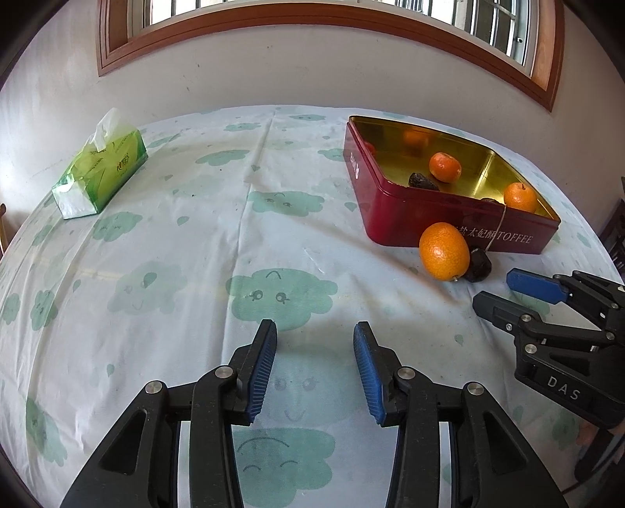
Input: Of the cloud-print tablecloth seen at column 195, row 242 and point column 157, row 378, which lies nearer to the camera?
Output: point column 157, row 378
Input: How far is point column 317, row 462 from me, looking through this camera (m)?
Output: 0.084 m
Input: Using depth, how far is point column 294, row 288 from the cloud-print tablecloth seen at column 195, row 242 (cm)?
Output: 8.8 cm
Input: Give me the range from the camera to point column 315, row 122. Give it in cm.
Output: 36.4 cm
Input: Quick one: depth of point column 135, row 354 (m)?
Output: 0.108 m
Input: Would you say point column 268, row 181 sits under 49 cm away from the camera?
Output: yep
